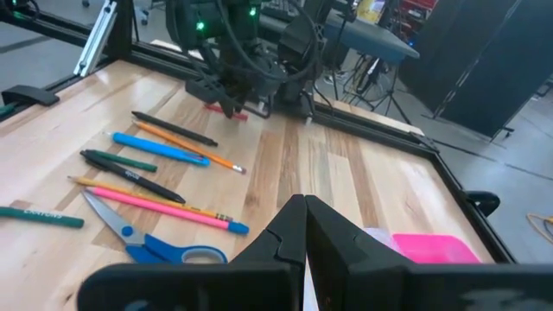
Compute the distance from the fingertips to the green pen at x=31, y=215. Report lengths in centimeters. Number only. 29.0
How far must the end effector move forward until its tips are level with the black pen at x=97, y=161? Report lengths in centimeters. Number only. 21.8
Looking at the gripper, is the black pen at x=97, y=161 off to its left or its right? left
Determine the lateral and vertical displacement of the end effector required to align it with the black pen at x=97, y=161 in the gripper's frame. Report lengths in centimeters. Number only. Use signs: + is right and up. (-22.9, -6.8)
